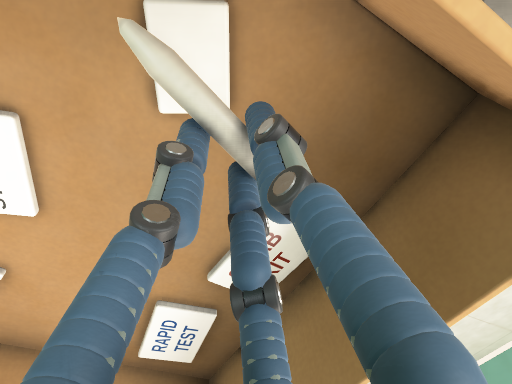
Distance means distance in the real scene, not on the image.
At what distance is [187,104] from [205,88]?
0.037 ft

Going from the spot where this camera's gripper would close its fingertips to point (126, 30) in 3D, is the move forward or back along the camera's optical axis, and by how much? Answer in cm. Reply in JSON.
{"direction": "back", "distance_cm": 2.6}

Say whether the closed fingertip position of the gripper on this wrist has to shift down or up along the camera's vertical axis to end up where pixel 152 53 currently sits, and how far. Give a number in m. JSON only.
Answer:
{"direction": "up", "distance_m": 0.039}

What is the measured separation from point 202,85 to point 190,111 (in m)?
0.013

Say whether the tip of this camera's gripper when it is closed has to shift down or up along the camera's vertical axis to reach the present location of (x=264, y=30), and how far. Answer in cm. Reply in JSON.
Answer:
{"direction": "up", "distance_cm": 8.4}

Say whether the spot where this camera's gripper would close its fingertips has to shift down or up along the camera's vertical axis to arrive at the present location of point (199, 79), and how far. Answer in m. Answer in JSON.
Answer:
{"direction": "up", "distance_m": 0.031}

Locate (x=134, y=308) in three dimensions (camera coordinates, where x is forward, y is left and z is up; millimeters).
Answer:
(77, 29, -28)

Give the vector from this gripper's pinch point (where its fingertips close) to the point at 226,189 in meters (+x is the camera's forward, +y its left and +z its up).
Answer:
(0.116, 0.014, -0.019)

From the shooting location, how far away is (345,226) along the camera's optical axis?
7.3cm

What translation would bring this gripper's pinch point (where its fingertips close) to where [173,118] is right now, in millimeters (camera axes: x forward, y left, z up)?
(75, 49, 34)

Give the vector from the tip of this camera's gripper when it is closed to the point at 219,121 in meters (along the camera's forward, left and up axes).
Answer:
(-0.013, 0.005, 0.012)

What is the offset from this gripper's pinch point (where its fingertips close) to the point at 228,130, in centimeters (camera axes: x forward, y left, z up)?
(-1.1, 0.1, 0.9)

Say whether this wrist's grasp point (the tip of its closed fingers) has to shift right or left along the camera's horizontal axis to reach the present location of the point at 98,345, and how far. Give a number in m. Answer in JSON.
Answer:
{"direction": "left", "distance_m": 0.020}

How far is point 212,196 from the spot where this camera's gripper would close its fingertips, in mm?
125

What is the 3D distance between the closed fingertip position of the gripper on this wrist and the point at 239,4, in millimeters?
102

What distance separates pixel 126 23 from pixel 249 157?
0.258 feet

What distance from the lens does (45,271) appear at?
0.320 meters

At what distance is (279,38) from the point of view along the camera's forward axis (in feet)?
0.703

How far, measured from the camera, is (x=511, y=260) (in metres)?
0.189

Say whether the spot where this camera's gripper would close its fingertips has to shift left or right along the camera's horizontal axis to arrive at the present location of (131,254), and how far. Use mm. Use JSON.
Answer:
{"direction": "left", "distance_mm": 21}
